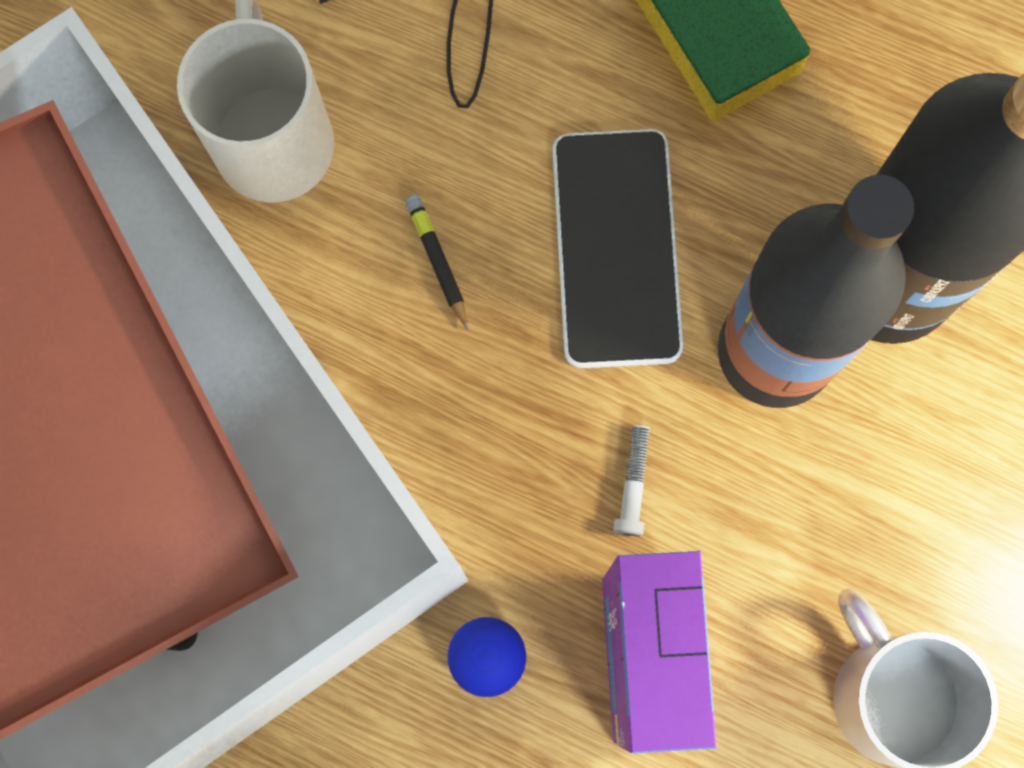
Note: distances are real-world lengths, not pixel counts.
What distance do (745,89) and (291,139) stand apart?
290mm

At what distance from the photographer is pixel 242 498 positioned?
917mm

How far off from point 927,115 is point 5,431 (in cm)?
52.5

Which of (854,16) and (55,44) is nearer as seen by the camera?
(55,44)

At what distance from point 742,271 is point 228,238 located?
1.086ft

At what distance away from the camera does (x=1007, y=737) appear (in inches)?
37.51

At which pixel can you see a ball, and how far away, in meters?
(486, 657), 0.918 meters

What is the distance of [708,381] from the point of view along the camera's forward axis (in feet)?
3.271

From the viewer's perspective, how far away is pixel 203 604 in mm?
909

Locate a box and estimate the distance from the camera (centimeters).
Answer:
(658, 653), 78.9 centimeters

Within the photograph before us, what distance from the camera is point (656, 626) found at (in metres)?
0.791

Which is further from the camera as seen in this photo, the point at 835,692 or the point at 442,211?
the point at 442,211

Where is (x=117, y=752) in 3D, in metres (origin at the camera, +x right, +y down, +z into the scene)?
(-0.240, 0.224, 0.954)

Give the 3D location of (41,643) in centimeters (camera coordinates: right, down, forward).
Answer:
(-26.4, 14.6, 88.2)

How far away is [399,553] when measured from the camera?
0.975 m

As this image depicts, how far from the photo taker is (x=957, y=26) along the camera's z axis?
1041 mm

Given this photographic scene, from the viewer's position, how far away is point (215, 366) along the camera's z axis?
999mm

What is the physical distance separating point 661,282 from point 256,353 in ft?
0.860

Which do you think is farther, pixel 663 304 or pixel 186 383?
pixel 663 304
